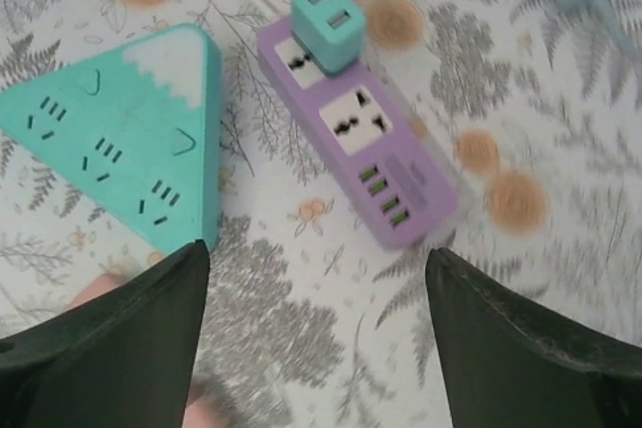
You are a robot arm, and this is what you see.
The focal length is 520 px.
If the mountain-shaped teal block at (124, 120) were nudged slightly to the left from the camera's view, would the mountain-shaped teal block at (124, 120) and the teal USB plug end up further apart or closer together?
further apart
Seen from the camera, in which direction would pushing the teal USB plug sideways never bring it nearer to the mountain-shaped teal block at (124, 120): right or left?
right
